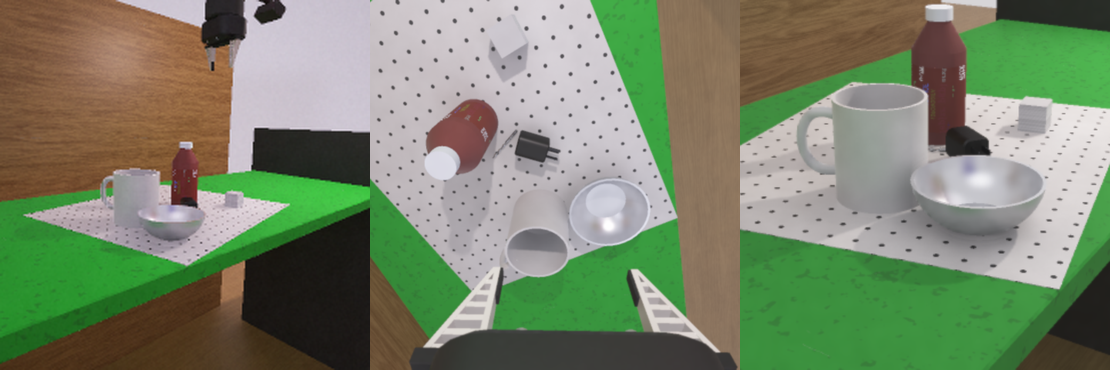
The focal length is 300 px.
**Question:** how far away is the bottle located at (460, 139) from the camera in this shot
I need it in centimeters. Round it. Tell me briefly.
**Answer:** Estimated at 30 cm.

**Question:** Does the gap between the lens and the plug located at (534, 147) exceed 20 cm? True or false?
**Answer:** true

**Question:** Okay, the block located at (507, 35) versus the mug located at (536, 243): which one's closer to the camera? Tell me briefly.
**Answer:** Closer: the block

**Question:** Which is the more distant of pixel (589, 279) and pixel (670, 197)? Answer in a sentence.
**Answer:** The more distant is pixel (589, 279).

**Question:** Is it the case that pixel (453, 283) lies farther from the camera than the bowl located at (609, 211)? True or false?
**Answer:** true

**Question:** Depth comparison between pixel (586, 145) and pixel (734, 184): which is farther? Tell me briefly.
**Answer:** pixel (734, 184)

